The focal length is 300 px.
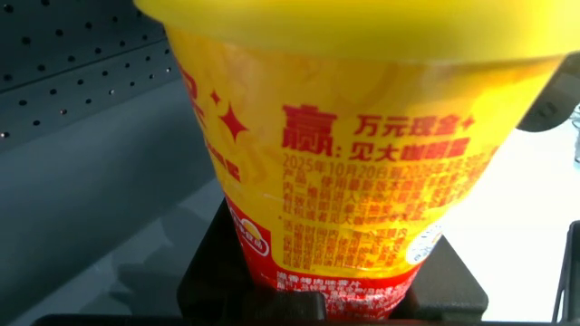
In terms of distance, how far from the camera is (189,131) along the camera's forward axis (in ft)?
1.075

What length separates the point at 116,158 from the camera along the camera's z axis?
0.282 meters

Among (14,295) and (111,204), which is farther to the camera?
(111,204)

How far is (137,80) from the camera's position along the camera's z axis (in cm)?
33.0

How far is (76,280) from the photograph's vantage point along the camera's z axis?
0.680 ft

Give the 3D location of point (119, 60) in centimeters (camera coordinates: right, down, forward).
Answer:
(-17.1, -10.6, 30.0)

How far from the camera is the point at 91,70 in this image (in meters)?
0.283

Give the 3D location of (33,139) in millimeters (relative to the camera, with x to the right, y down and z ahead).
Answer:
(-236, -24, 273)

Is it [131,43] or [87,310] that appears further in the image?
[131,43]

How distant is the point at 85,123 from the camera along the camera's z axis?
0.301 meters

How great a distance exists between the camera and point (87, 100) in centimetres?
30.0

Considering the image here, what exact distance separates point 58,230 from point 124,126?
0.124 m

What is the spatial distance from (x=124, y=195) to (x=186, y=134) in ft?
0.309

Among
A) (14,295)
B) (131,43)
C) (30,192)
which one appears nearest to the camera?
(14,295)

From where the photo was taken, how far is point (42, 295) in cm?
19.6

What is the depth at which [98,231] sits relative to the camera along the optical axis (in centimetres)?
23.3

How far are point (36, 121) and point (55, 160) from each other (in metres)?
0.043

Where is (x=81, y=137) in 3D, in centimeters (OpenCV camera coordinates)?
(-20.2, -2.7, 28.9)

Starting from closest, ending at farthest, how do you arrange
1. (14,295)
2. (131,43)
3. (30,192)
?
(14,295) → (30,192) → (131,43)

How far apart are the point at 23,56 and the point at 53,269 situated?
0.169 meters

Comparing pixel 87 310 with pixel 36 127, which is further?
pixel 36 127

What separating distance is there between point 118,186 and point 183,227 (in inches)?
2.81

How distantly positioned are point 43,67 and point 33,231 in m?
0.137
